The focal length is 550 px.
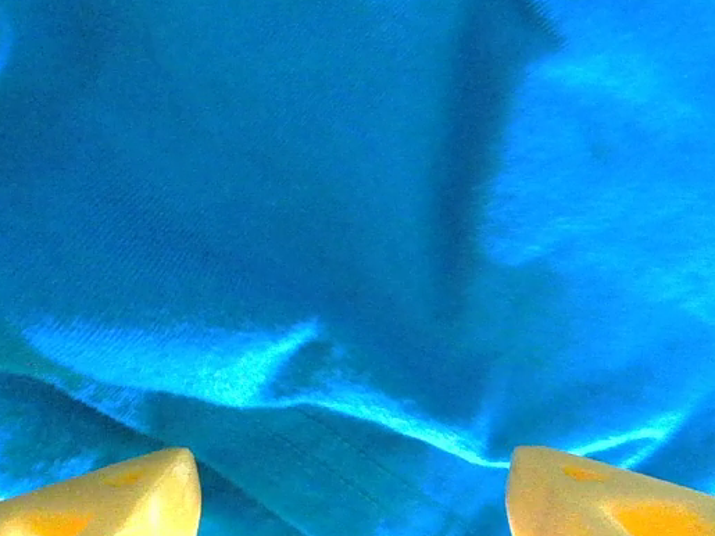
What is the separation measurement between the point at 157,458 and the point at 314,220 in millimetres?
46

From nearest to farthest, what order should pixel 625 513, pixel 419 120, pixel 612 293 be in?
pixel 625 513
pixel 419 120
pixel 612 293

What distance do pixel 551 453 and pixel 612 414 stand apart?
0.045 metres

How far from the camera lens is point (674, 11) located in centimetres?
10.0

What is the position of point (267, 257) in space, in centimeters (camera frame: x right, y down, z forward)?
(-1.5, -0.2, 9.2)

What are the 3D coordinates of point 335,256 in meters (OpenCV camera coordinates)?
(-0.004, -0.002, 0.097)

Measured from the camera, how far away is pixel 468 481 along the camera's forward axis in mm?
121

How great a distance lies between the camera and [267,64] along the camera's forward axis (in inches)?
3.33

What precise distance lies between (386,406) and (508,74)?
6.3 centimetres

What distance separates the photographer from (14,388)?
0.301ft

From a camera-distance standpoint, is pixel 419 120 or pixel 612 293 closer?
pixel 419 120

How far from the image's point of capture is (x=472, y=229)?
0.103 metres

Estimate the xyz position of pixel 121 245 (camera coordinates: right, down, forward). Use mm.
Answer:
(-36, -3, 81)

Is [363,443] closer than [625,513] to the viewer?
No

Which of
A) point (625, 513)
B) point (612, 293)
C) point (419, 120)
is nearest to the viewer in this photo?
point (625, 513)

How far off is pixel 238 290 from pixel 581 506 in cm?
5.8

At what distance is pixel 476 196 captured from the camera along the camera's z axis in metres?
0.102

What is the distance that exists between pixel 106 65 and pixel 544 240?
8.3 cm

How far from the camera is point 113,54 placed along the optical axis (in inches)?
3.10

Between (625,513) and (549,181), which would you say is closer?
(625,513)

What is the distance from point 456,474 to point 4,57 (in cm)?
11.3

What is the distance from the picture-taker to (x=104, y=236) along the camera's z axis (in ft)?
0.263

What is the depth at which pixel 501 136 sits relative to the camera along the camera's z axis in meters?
0.098
